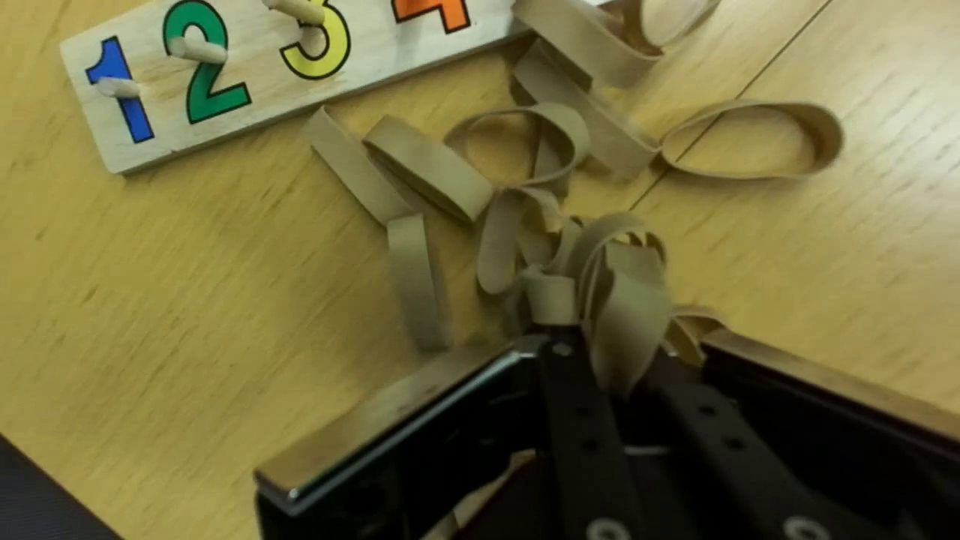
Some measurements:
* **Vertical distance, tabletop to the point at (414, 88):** 0 cm
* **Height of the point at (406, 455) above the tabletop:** 12 cm
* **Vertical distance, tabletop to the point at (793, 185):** 0 cm
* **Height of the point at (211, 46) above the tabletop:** 2 cm
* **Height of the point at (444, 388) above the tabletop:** 11 cm
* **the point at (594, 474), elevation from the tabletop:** 13 cm
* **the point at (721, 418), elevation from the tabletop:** 11 cm
